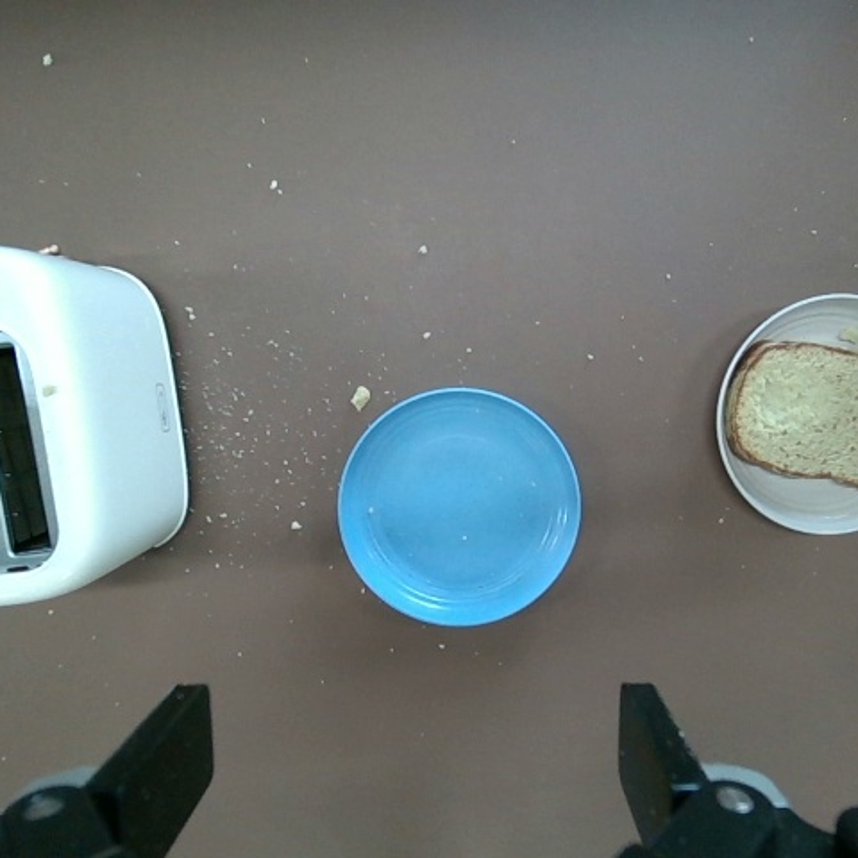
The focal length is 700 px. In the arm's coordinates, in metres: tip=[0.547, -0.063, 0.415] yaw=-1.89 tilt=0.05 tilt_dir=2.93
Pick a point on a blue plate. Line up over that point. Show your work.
Blue plate: pixel (460, 506)
Where the gripper would land: (447, 444)
Gap right in the image ≈ 0.009 m
Gap up in the image ≈ -0.054 m
Image right, in the arm's axes = (cos(yaw), sin(yaw)) = (cos(-1.89), sin(-1.89)) = (-0.314, -0.949)
Image up, in the arm's axes = (-sin(yaw), cos(yaw)) = (0.949, -0.314)
Move = gap right × image right + gap up × image up = 0.009 × (-0.314, -0.949) + (-0.054) × (0.949, -0.314) = (-0.054, 0.008) m
New position = tip + move = (0.547, -0.063) + (-0.054, 0.008) = (0.493, -0.055) m
Distance to move = √((-0.054)² + 0.008²) = 0.055 m
Lined up before moving (within 0.02 m)? 0.055 ≥ 0.02, so no
